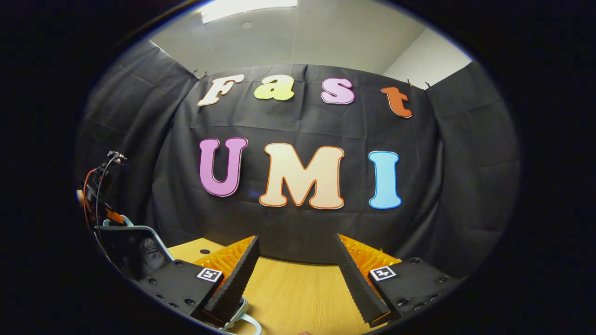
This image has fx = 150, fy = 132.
more remote of pixel (278,69) and pixel (297,130): pixel (278,69)
camera depth of pixel (314,135) (mm): 668
pixel (198,147) z-depth (mm): 641
pixel (359,111) range from camera (mm): 694
Euclidean distance pixel (364,135) to pixel (359,111) (mm): 160
estimated depth of pixel (186,171) (mm): 622
pixel (364,135) distance from viewpoint (mm): 669
